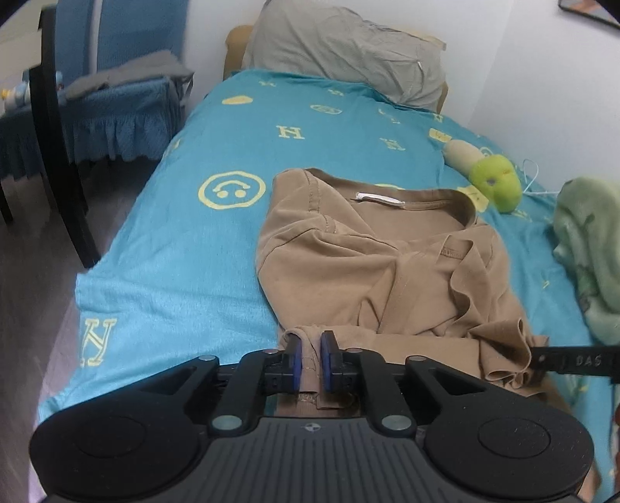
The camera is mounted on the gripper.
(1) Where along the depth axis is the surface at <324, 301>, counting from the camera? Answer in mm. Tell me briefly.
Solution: Estimated at 183 mm.
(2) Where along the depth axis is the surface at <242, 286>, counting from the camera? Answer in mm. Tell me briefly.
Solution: Estimated at 210 mm.
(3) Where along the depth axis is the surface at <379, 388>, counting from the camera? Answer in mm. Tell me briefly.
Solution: Estimated at 77 mm.
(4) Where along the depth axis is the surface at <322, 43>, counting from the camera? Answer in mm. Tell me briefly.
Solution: Estimated at 668 mm.
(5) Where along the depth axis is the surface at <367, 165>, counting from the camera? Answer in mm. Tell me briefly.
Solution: Estimated at 403 mm.
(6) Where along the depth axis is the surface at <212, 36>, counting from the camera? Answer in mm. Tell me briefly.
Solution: Estimated at 754 mm.
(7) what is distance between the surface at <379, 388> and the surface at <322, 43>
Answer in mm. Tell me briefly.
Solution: It's about 922 mm.
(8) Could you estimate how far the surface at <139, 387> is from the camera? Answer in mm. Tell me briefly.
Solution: The camera is 70 mm from the surface at <139, 387>.
